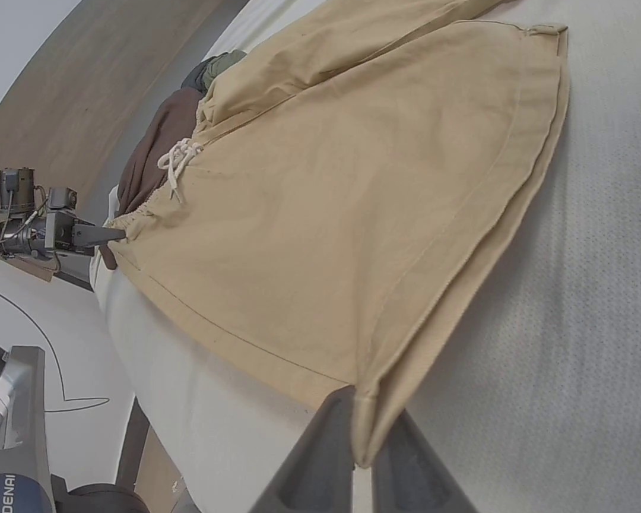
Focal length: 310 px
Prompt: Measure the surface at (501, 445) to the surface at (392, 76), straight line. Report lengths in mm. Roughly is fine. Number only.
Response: 216

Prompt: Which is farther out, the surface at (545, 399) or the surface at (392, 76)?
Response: surface at (392, 76)

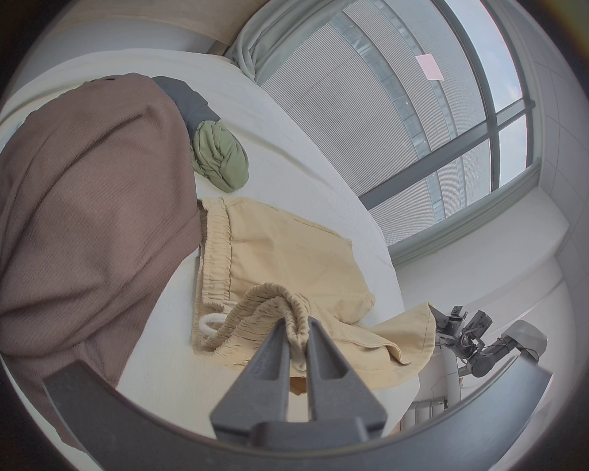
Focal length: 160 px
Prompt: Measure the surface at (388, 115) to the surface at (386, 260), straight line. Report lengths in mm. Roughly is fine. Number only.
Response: 1112

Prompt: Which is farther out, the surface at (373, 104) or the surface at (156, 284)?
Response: surface at (373, 104)

